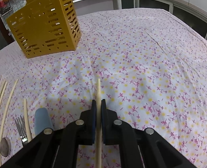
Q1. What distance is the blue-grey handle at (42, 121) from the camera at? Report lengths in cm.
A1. 11.0 cm.

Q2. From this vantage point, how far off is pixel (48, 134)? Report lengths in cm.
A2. 6.1 cm.

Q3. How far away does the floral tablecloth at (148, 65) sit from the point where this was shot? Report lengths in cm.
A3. 15.1 cm.

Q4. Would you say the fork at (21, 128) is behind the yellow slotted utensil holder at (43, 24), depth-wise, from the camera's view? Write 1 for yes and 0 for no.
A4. 0

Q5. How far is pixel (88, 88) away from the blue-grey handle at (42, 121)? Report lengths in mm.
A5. 78 mm.

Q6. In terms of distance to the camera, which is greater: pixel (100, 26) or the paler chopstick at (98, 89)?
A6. Pixel (100, 26).

